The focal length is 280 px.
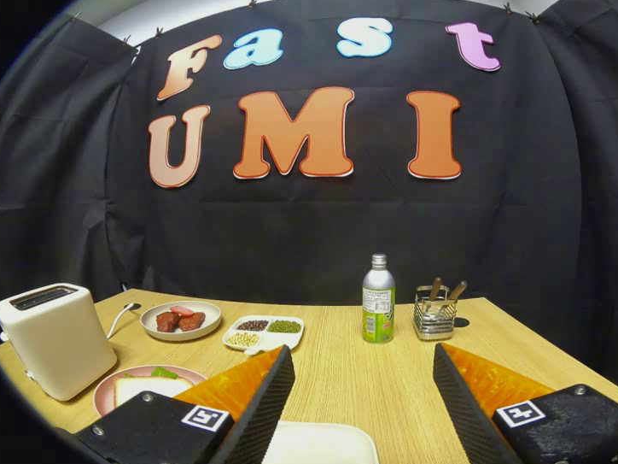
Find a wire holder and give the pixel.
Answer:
(434,318)

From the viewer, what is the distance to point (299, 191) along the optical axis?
82.0 centimetres

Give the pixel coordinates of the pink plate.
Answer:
(108, 388)

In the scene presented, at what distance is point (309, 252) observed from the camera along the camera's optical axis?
837 millimetres

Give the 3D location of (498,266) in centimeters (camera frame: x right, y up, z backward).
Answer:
(56.0, -11.9, -69.4)

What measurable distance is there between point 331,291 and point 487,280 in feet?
1.604

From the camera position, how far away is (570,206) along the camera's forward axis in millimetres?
553

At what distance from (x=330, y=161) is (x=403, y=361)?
619mm

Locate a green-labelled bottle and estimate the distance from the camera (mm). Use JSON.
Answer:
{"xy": [378, 301], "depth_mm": 489}

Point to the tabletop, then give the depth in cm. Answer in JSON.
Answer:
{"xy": [356, 382], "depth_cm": 38.3}

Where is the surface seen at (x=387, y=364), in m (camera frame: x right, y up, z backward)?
(0.128, -0.270, -0.430)

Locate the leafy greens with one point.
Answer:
[163, 372]

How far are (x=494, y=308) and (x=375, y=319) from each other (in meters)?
0.374

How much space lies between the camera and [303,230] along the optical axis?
32.79 inches

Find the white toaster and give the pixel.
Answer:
(55, 339)

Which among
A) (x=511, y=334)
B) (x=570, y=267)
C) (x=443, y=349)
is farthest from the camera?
(x=570, y=267)

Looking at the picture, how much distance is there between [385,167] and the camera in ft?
2.454

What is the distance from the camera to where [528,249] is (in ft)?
2.072

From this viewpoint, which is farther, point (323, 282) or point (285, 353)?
point (323, 282)

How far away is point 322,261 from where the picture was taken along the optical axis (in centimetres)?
83.1

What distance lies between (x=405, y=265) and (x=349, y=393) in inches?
19.89

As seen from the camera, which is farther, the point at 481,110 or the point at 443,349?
the point at 481,110

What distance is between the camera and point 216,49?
33.44 inches
